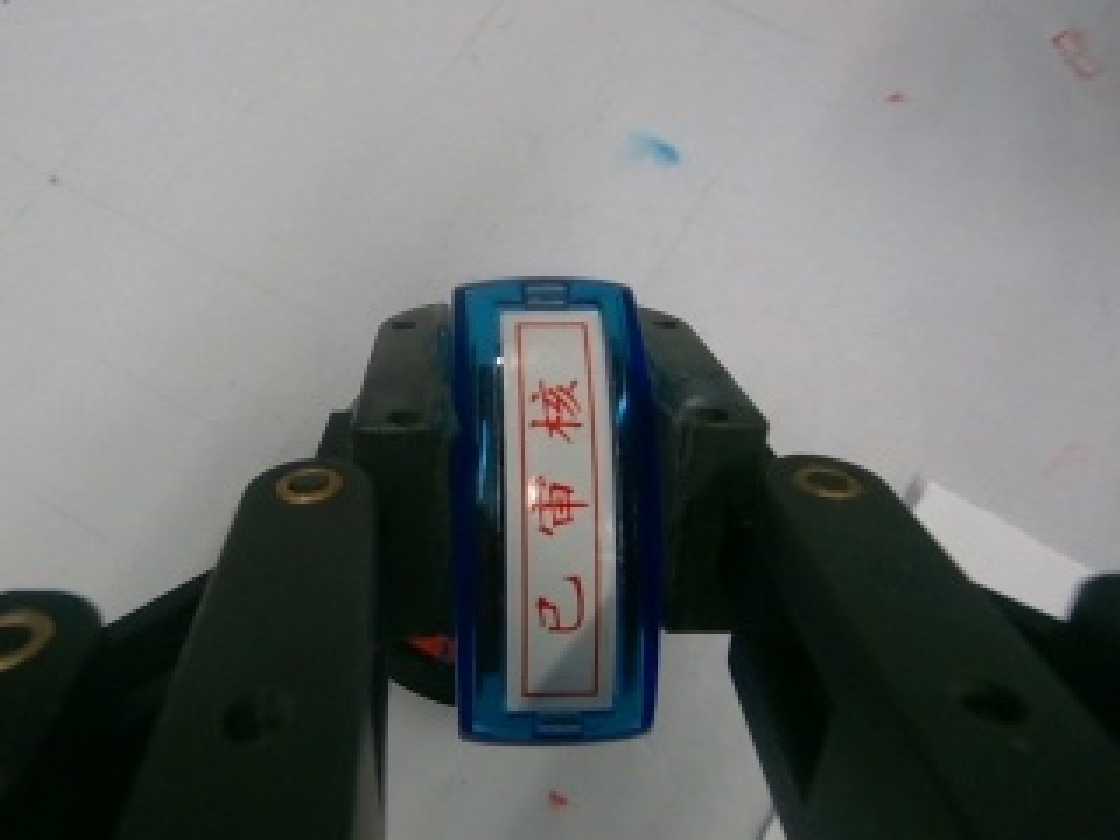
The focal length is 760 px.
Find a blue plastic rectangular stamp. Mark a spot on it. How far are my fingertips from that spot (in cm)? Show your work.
Where the fingertips would meet: pixel (524, 387), depth ≈ 10.8 cm
Blue plastic rectangular stamp: pixel (554, 456), depth ≈ 8.9 cm
Forward = object depth - fingertip depth = 8.9 - 10.8 = -1.9 cm
Right of the fingertips ≈ 0.3 cm
Down from the fingertips ≈ 0.9 cm
Straight-line distance = √(forward² + right² + down²) = √((-1.9)² + 0.3² + 0.9²) = 2.1 cm
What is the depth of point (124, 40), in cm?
18.2
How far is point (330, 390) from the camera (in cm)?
15.9
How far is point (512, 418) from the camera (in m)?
0.091
